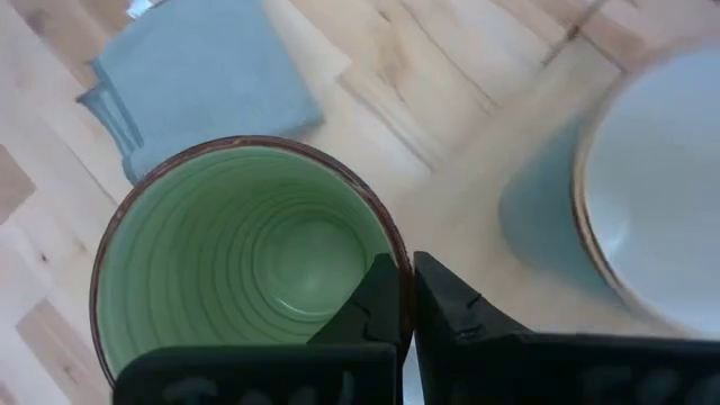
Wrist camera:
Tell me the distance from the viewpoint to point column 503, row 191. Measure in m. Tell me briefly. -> 0.228 m from the camera.
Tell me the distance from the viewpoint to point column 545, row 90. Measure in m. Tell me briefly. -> 0.232 m from the camera.
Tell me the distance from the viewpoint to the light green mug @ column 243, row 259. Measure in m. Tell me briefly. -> 0.139 m from the camera.
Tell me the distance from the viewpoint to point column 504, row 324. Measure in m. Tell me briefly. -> 0.064 m from the camera.
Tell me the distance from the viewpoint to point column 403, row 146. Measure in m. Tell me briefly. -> 0.283 m from the camera.
